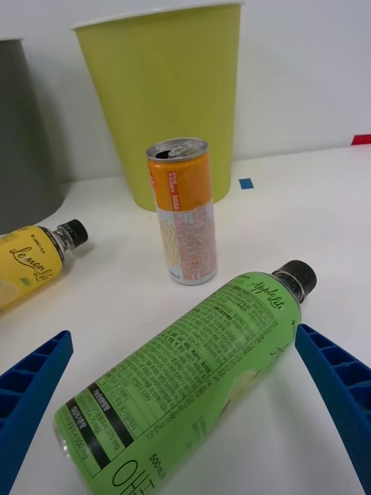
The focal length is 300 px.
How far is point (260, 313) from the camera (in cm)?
19.4
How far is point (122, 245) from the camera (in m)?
0.383
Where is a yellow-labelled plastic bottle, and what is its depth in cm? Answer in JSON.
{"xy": [26, 263], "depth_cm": 29.9}
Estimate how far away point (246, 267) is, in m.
0.320
